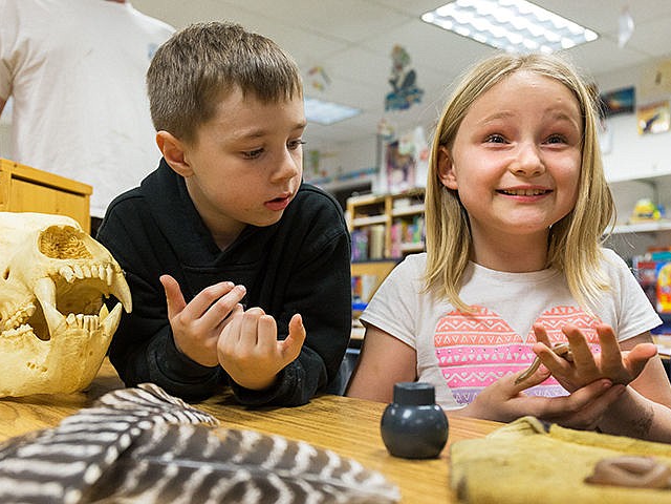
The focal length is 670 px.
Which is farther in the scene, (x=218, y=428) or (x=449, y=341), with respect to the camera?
(x=449, y=341)

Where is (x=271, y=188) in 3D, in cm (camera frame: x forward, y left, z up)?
(93, 9, 9)

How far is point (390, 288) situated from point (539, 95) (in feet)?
1.40

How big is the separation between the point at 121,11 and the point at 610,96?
496cm

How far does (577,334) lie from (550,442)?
0.19 metres

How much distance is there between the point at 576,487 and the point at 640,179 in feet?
17.9

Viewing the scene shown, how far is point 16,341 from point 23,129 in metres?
1.13

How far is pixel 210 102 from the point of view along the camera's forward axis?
932mm

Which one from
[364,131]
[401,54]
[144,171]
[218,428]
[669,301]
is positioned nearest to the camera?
[218,428]

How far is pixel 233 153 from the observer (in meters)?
0.93

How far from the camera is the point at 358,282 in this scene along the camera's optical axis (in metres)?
5.02

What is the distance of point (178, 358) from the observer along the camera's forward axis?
841mm

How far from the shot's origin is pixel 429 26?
4825 mm

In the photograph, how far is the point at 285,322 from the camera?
1.00 metres

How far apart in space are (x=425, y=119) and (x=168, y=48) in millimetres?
6356

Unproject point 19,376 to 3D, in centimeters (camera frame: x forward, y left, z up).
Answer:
(82, 39, -15)

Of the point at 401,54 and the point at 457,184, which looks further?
the point at 401,54

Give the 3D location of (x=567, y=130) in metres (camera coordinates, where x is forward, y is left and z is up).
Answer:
(1.13, -0.40, 0.21)

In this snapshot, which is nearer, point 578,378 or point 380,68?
point 578,378

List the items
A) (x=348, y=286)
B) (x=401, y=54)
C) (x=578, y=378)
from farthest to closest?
(x=401, y=54)
(x=348, y=286)
(x=578, y=378)

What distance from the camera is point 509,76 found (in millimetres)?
1175

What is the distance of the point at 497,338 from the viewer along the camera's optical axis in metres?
1.15

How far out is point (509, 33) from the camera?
4.99m
